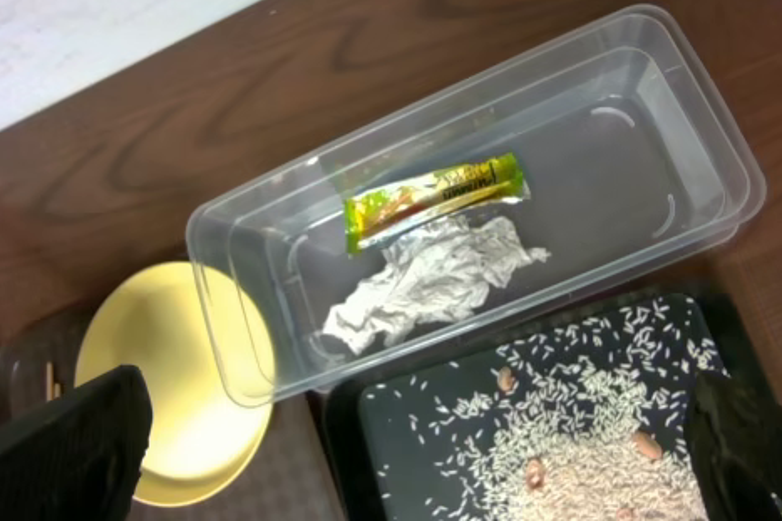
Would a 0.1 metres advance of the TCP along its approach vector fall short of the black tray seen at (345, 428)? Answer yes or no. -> yes
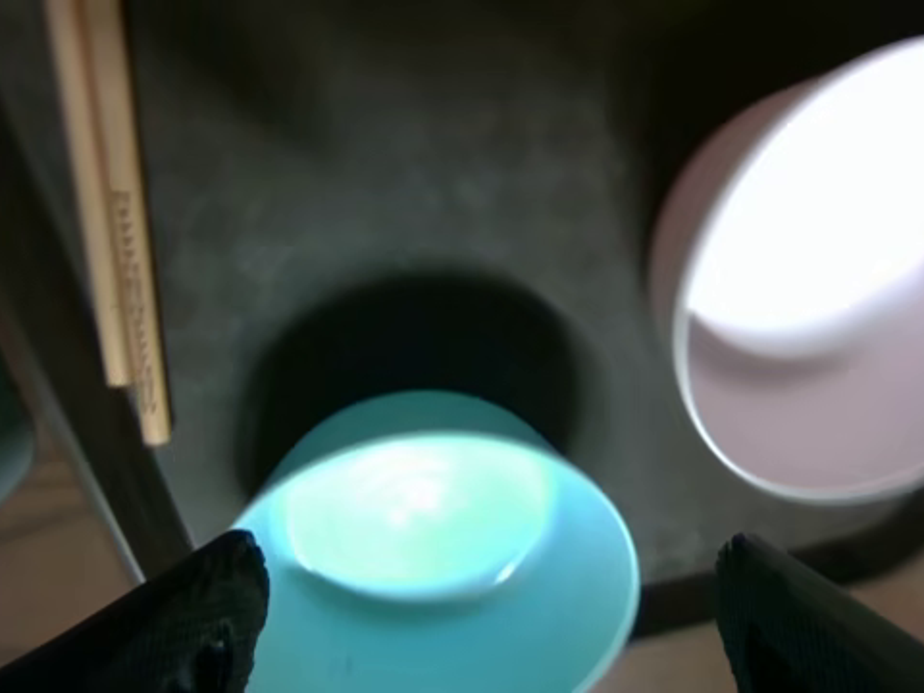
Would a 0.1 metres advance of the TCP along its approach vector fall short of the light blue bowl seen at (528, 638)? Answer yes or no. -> no
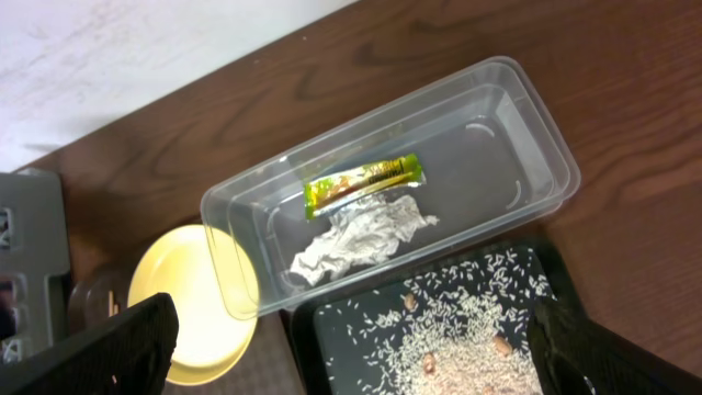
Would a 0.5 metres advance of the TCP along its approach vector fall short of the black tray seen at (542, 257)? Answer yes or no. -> no
